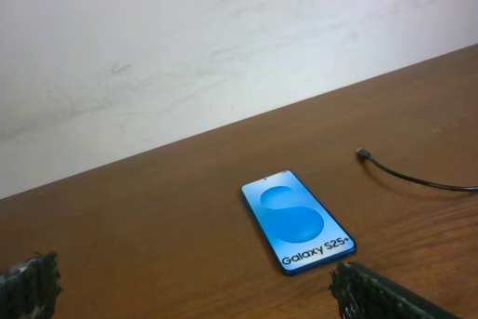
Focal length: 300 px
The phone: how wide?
7.4 centimeters
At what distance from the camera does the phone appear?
30.5 centimeters
